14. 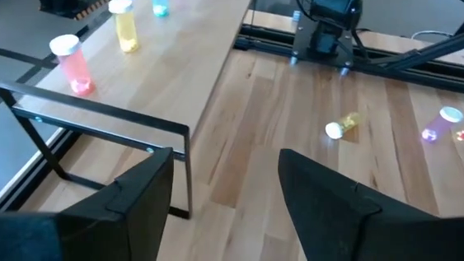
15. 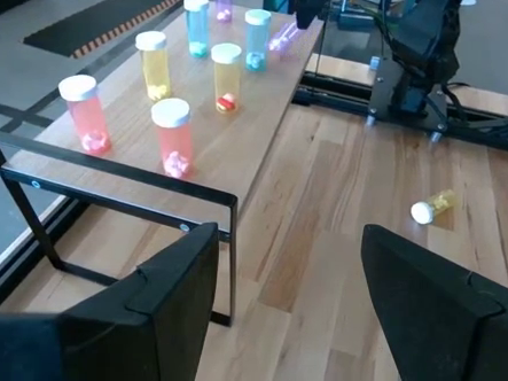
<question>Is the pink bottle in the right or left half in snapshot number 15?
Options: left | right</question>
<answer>left</answer>
